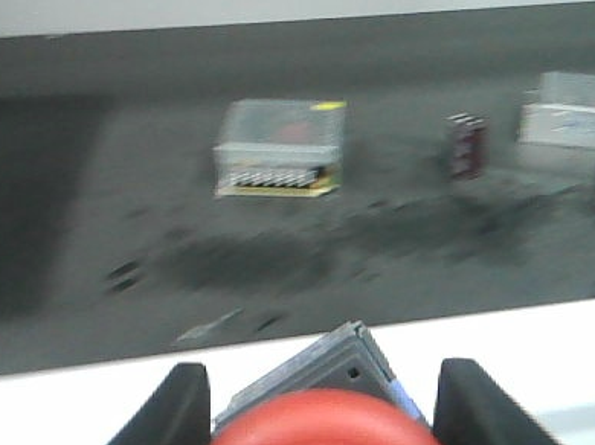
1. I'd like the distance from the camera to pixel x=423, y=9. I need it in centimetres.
Approximately 113.0 cm
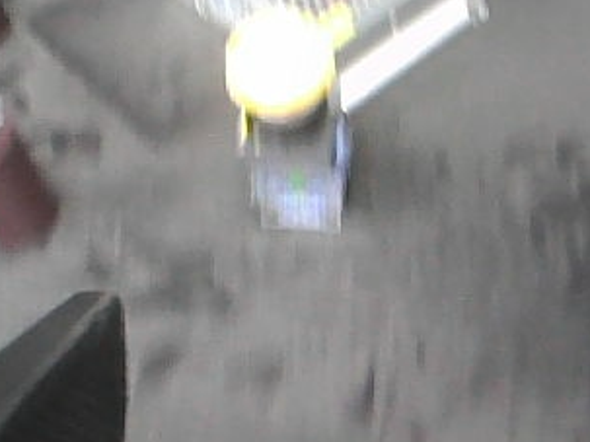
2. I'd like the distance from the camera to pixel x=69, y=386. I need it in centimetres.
Approximately 9.9 cm
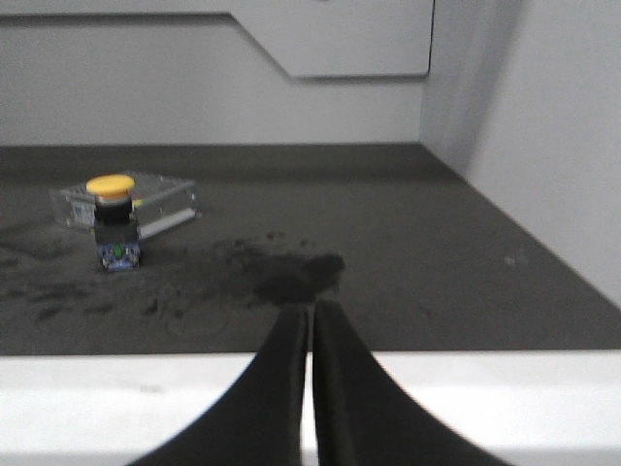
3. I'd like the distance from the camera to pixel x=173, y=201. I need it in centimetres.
Approximately 52.4 cm
